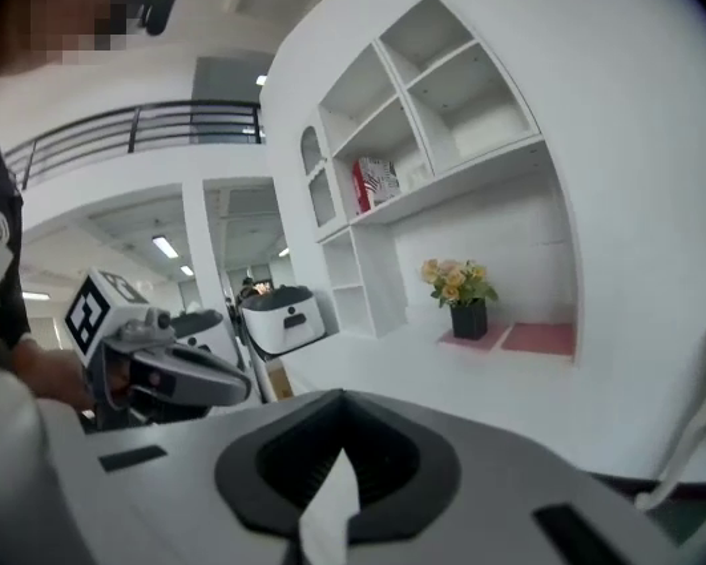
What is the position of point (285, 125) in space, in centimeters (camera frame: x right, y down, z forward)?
(-62.7, -149.5, 158.9)

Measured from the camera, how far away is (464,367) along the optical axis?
472mm

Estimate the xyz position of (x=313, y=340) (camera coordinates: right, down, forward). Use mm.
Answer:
(-292, 427, 1405)

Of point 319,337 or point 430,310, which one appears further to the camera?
point 319,337

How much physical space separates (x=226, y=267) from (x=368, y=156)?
4.436 meters

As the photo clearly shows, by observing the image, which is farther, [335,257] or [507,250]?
[335,257]

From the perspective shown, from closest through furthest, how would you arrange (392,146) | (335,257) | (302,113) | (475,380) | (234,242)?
(475,380), (392,146), (335,257), (302,113), (234,242)

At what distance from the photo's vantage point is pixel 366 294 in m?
0.855

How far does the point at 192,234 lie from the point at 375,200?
180.8 centimetres

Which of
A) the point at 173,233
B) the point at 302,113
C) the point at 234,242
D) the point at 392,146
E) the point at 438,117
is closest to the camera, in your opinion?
the point at 438,117

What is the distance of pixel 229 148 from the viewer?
180.6 centimetres

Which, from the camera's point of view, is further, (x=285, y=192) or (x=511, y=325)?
(x=285, y=192)

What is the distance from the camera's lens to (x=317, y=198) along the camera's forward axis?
101.2cm

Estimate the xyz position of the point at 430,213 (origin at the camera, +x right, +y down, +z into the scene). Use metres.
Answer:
(0.326, -0.296, 0.805)

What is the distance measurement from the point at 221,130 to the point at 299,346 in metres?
2.708

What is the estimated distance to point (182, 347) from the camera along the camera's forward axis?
0.539ft

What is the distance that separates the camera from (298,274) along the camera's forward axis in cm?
202.3

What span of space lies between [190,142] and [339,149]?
229.9cm

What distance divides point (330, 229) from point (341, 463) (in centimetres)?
89.4

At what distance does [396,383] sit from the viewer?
1.638ft

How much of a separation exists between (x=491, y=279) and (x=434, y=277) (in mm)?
310

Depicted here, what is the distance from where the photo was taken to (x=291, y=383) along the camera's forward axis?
86.0cm

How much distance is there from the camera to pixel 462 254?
0.733 m
